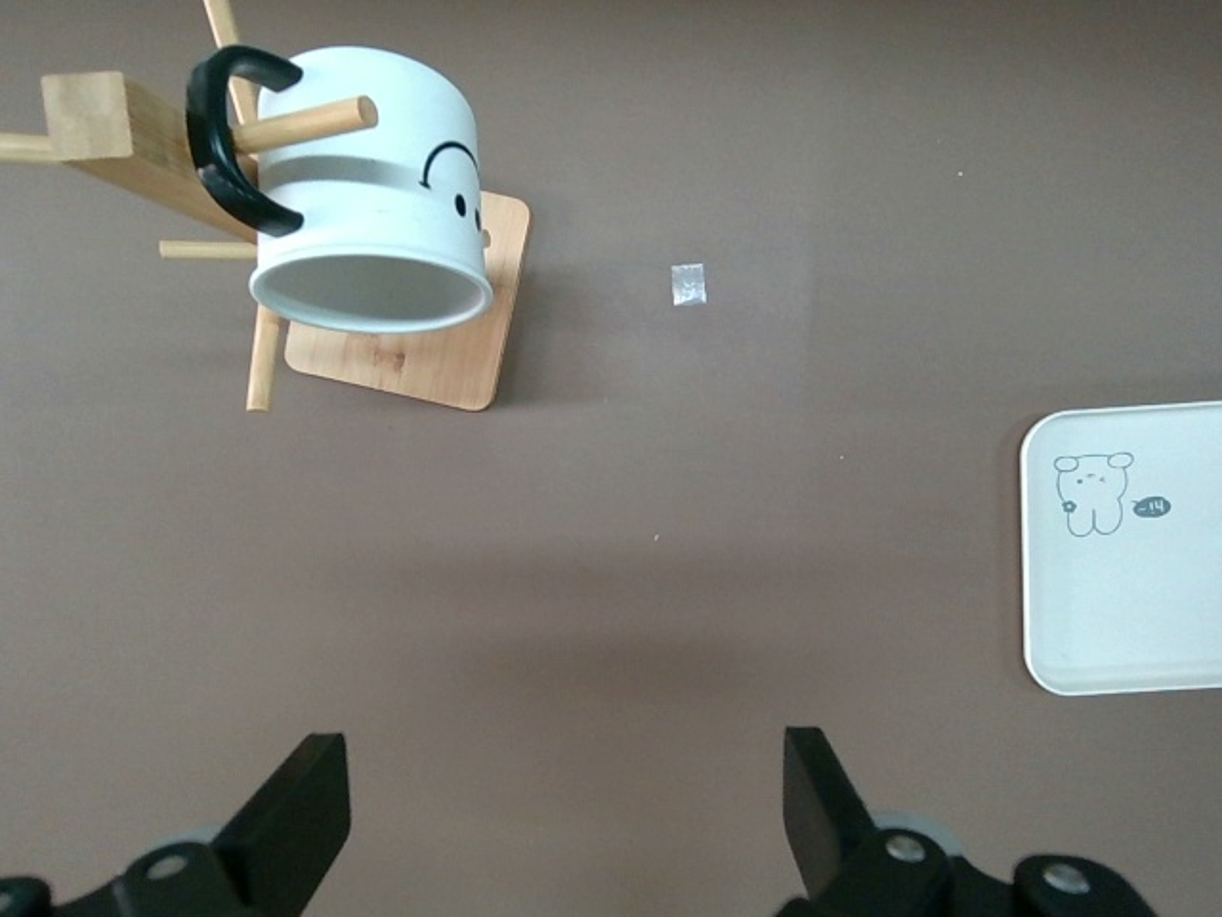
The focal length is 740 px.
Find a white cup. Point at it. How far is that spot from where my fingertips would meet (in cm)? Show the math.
Where the fingertips would meet: pixel (570, 746), depth ≈ 16.4 cm
White cup: pixel (367, 214), depth ≈ 26.8 cm
Forward = object depth - fingertip depth = 26.8 - 16.4 = 10.4 cm
Right of the fingertips ≈ -8.0 cm
Down from the fingertips ≈ -15.4 cm
Total distance = √(forward² + right² + down²) = √(10.4² + (-8.0)² + (-15.4)²) = 20.2 cm
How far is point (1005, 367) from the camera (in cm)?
55.7
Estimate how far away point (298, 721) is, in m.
0.591
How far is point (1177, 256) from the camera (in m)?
0.548
